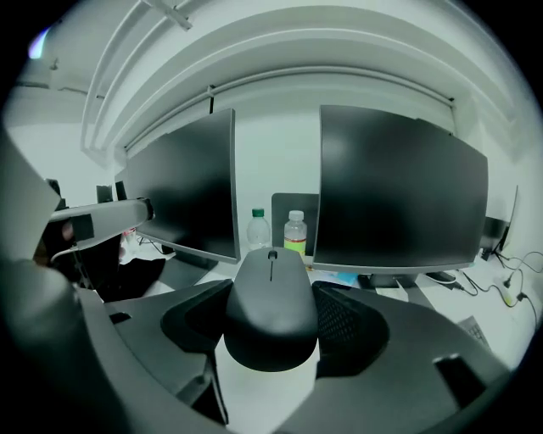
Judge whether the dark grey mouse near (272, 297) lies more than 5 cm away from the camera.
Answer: yes
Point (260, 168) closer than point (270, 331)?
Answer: no
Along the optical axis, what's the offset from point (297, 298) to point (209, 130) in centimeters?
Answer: about 14.0 cm
